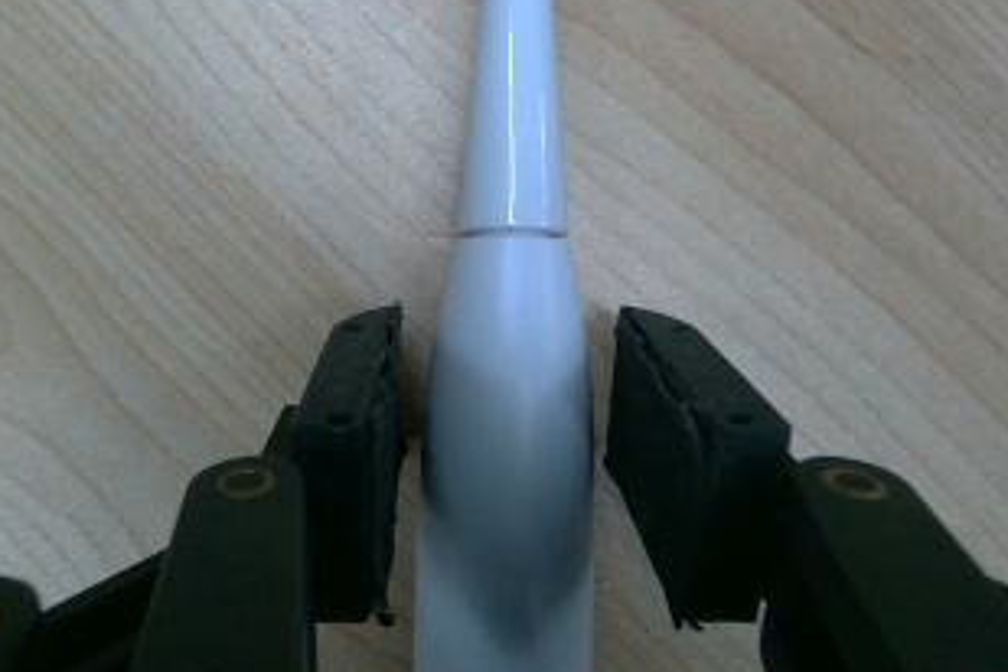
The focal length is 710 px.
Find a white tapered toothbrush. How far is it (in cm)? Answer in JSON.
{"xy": [510, 256], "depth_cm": 8.2}
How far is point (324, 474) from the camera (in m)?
0.069
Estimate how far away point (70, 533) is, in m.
0.110
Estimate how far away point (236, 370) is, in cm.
11.1
